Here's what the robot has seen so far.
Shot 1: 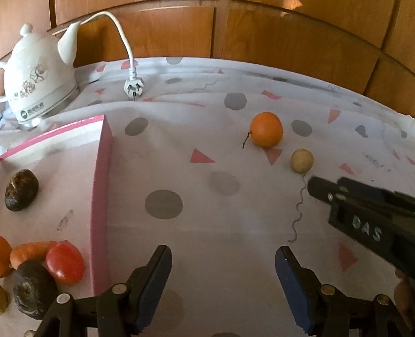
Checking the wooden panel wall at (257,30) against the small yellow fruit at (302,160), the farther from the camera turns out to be the wooden panel wall.
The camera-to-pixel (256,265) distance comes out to 13.0 centimetres.
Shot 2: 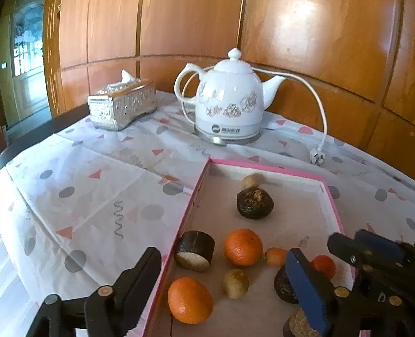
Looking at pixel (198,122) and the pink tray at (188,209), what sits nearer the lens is the pink tray at (188,209).
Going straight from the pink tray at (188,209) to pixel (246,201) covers 7.3 centimetres.
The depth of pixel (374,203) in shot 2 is 28.5 centimetres.
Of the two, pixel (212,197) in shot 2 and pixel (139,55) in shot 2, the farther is pixel (139,55) in shot 2.
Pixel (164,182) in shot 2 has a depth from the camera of 30.9 centimetres.
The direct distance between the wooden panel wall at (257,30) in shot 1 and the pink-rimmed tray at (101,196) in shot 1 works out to 39.6 centimetres.
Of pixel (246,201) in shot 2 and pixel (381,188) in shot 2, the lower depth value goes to pixel (246,201) in shot 2.
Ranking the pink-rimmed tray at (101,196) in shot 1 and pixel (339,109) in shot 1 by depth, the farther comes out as pixel (339,109) in shot 1.
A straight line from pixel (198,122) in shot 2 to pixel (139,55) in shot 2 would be 43.4 centimetres long.
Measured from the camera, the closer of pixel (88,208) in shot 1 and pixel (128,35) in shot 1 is pixel (88,208) in shot 1.
